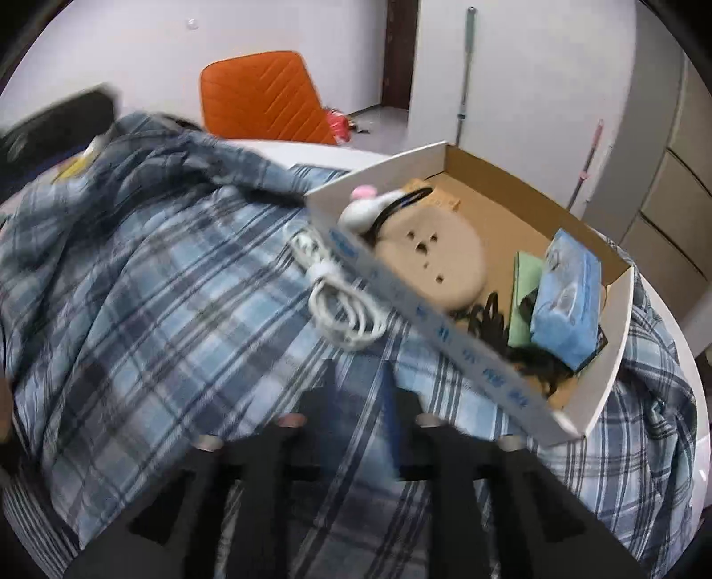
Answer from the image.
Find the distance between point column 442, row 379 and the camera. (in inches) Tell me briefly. Estimated at 6.0 inches.
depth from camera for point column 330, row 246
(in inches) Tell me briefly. I'd estimate 8.0 inches.
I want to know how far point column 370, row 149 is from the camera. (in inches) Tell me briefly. Approximately 85.7 inches.
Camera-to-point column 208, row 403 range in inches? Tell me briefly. The camera is 5.3 inches from point column 208, row 403.
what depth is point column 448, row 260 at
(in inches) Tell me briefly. About 6.9 inches from the camera.
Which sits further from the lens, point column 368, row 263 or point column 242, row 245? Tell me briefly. It's point column 242, row 245.
